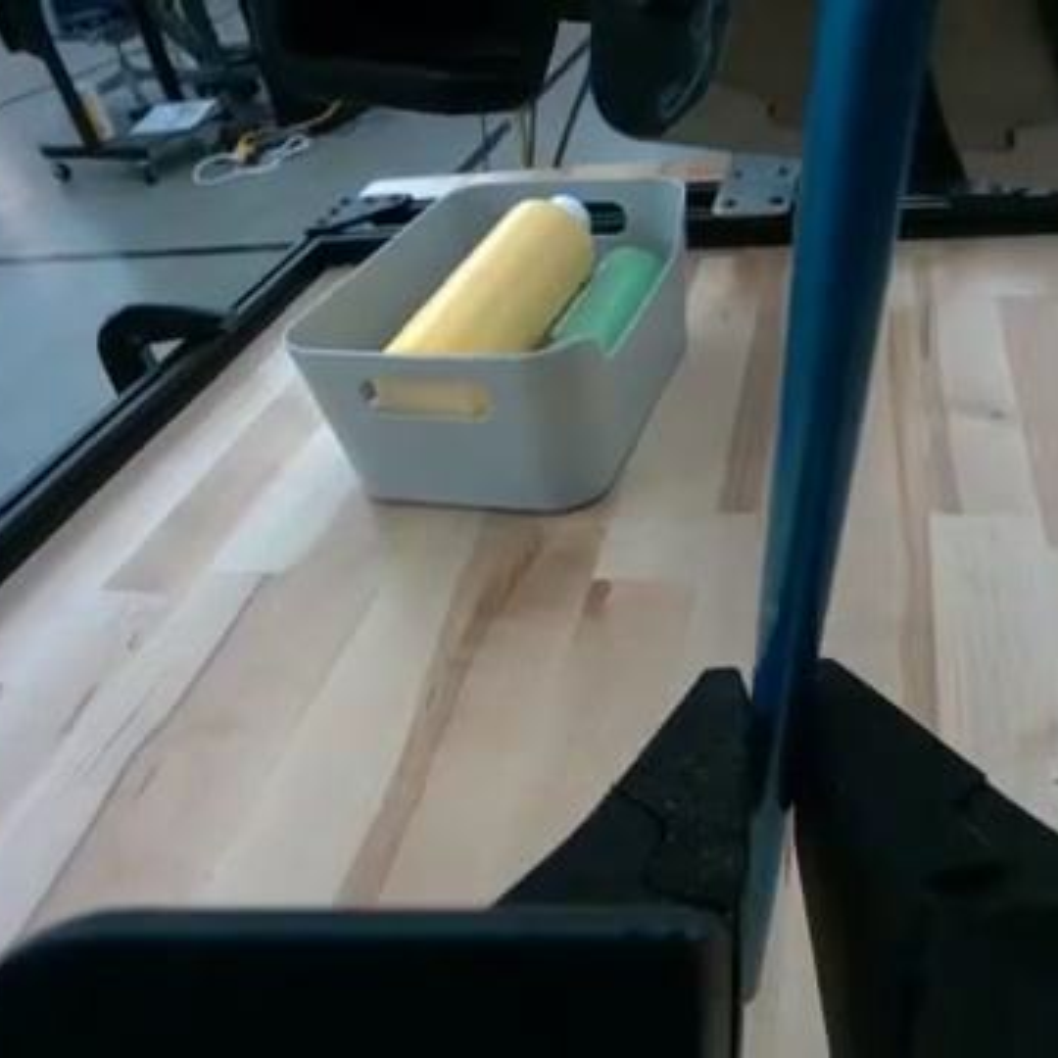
Q: Would the grey bin located at (533, 456) be narrow enough for fingers opened to 40 cm? Write 1 for yes and 0 for no.
A: 1
Q: If the grey bin located at (533, 456) marks the destination, how far should the yellow bottle located at (495, 307) travel left/right, up/down and forward/back as the camera sees it? I need it in centimetres.
A: right by 2.0 cm, then down by 6.8 cm, then back by 2.4 cm
